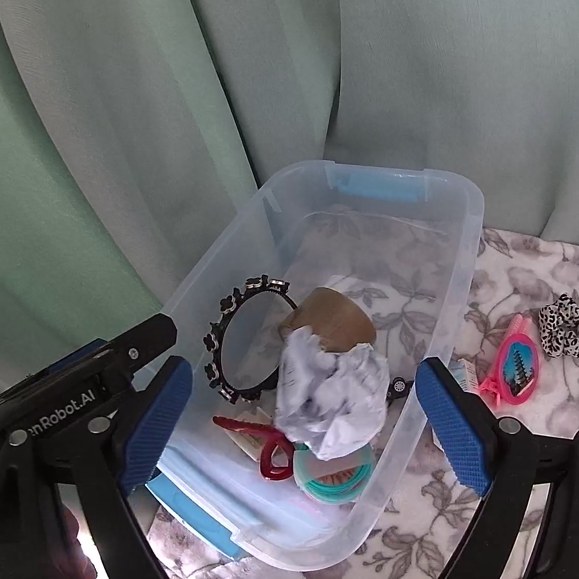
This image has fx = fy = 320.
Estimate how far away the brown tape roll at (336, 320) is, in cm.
31.2
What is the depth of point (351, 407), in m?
0.215
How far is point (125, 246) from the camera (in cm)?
26.0
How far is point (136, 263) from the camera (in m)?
0.274
